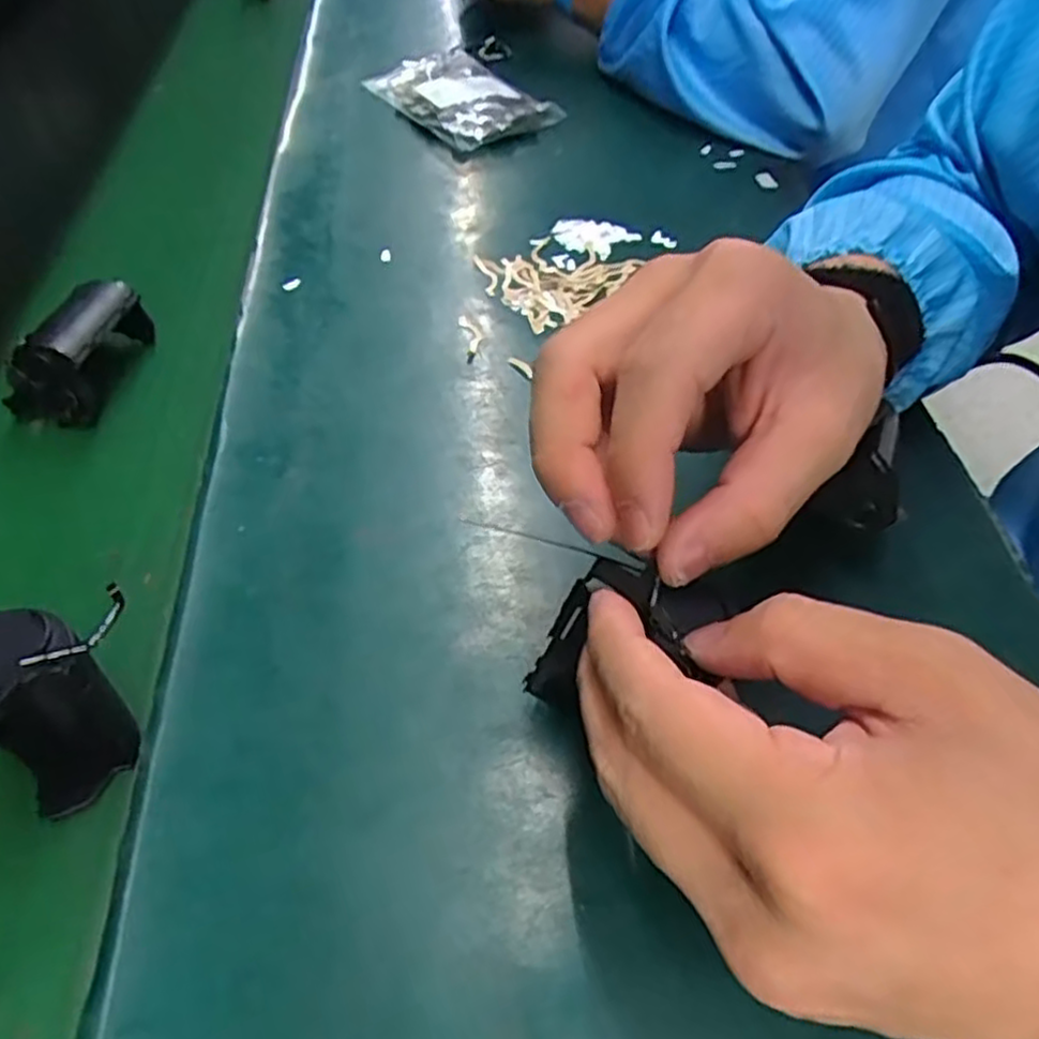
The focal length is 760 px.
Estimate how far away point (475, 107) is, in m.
0.576
